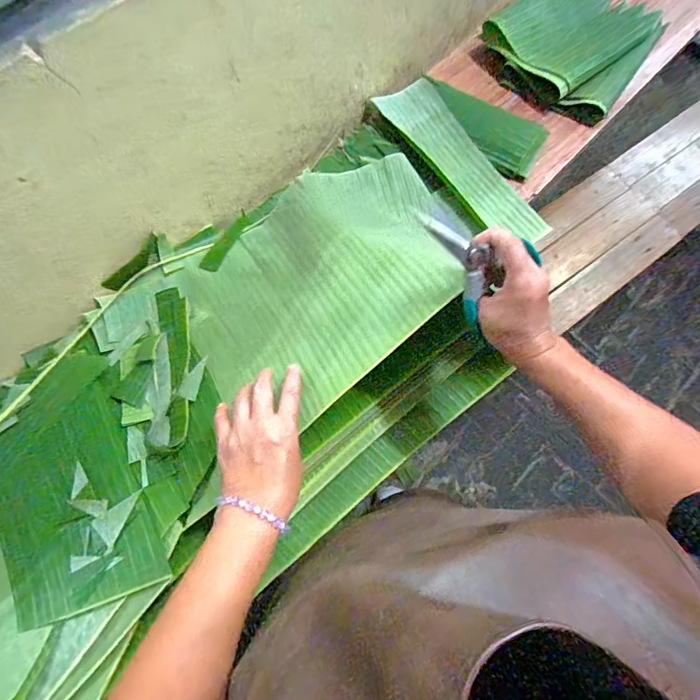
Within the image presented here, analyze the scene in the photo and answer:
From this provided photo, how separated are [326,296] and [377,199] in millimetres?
241

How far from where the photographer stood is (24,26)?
341 millimetres

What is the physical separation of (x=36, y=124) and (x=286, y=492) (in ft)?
1.284

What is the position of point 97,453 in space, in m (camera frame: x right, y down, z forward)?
(-0.291, 0.119, 0.502)

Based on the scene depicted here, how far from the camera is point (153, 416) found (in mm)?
527

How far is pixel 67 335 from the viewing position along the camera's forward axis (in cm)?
58.3

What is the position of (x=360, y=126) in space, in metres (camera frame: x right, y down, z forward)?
(0.017, -0.383, 0.747)

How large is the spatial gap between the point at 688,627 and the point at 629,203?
1194mm

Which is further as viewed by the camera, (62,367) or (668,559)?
(62,367)

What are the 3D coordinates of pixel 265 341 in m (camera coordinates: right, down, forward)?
(-0.103, -0.011, 0.534)

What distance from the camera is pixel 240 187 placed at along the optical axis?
0.649 meters

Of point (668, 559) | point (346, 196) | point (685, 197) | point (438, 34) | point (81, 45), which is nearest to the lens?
point (668, 559)

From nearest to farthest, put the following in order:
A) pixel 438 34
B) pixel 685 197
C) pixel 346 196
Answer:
pixel 346 196, pixel 438 34, pixel 685 197

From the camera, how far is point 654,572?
210 millimetres

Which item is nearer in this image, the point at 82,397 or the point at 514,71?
the point at 82,397

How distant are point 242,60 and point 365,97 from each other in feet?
0.906

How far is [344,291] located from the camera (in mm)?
504

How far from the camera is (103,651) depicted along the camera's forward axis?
42.2cm

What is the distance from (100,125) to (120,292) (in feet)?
0.775

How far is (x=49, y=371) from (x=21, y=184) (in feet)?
0.829

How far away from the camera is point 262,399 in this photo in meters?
0.428

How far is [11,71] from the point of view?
1.139 ft

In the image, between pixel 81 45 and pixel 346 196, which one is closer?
pixel 81 45
